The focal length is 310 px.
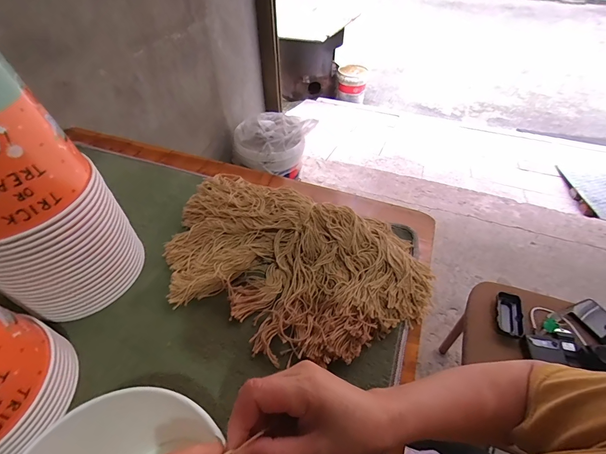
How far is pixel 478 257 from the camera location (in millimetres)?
1352

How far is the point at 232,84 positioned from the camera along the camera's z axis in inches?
54.12

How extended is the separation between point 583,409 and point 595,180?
7.773 feet

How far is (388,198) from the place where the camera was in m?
1.624

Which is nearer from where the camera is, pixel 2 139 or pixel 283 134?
pixel 2 139

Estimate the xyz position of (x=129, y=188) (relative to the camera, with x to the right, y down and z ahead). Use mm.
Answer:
(-332, -74, 599)

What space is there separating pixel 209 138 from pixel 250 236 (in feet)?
3.109

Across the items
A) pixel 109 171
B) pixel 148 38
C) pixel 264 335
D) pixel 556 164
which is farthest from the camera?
pixel 556 164

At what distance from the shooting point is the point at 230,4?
122.2 centimetres

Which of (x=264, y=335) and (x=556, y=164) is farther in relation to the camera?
(x=556, y=164)

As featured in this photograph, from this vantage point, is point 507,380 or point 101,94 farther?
point 101,94

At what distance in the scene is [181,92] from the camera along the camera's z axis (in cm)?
106.3

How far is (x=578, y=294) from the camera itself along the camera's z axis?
48.46 inches

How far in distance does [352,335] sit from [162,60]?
1003 mm

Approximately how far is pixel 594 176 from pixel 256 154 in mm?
2142

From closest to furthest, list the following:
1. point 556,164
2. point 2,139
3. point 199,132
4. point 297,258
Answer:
point 2,139
point 297,258
point 199,132
point 556,164

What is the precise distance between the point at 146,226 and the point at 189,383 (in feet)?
0.900

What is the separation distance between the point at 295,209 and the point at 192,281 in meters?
0.176

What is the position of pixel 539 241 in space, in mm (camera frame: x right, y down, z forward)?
(1059, 64, 1405)

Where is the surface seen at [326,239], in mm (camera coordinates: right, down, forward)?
(33, 18, 440)

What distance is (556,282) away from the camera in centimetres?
125.6

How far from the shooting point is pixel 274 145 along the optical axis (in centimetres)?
125.5

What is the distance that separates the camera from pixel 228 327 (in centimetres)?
41.6
